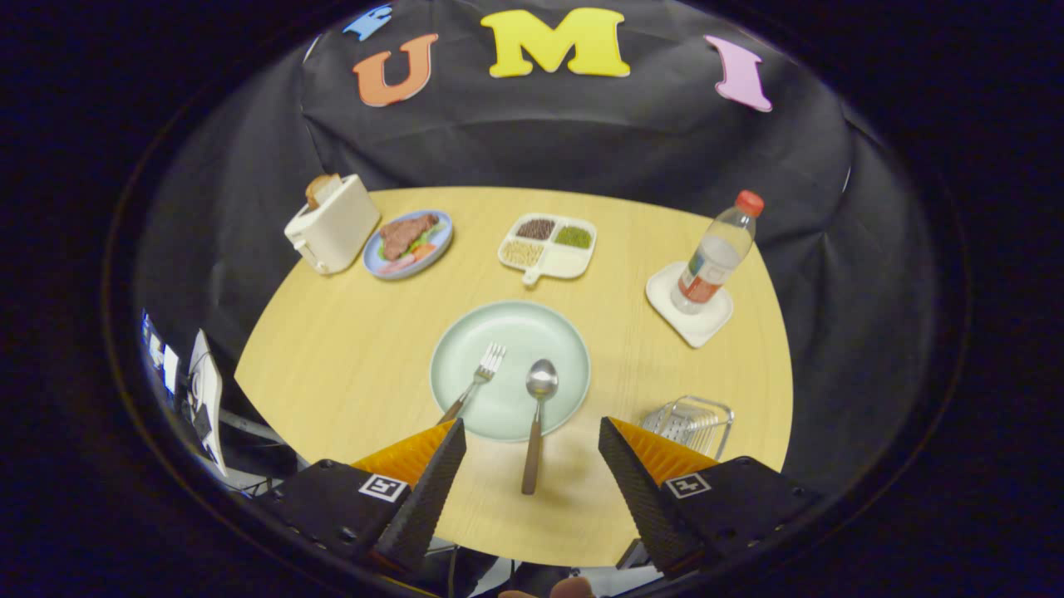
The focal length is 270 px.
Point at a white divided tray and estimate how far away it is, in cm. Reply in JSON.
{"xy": [576, 266], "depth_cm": 43.6}
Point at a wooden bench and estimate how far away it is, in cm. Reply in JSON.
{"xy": [332, 365], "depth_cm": 32.8}
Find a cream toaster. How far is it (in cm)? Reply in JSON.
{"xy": [332, 226], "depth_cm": 37.1}
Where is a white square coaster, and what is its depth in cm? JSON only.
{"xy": [690, 320], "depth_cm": 36.6}
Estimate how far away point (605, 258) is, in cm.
46.3
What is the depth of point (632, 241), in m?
0.495
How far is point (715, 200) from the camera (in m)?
0.575
